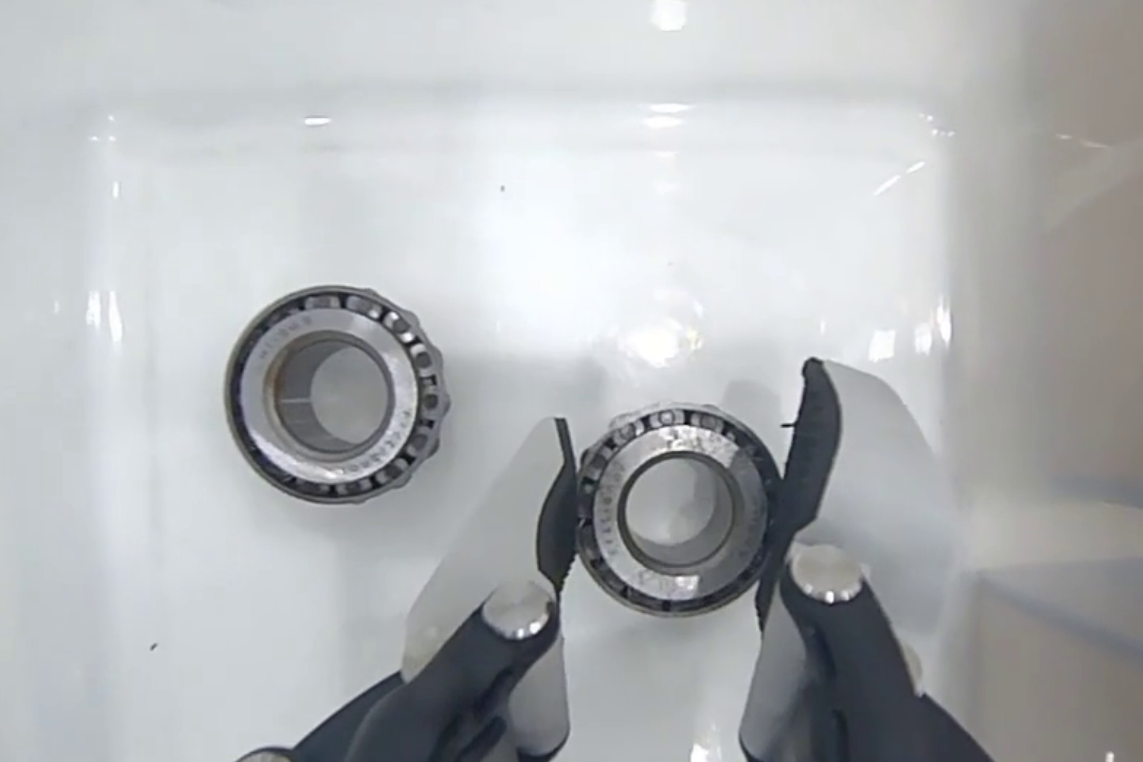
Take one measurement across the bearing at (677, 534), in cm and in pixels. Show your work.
Actual size ~ 3.5 cm
Edges: (675, 617), (681, 405)
Apparent size = sqrt((681 - 675)**2 + (617 - 405)**2) = 212 px
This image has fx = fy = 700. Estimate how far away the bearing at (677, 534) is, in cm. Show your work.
Depth = focal length * actual size / apparent size = 700 * 3.5 / 212 = 11.6 cm
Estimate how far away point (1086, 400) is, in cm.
10.8
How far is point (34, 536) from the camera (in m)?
0.132
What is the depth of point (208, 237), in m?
0.132
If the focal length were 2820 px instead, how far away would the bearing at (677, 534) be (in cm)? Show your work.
Depth = focal length * actual size / apparent size = 2820 * 3.5 / 212 = 46.6 cm
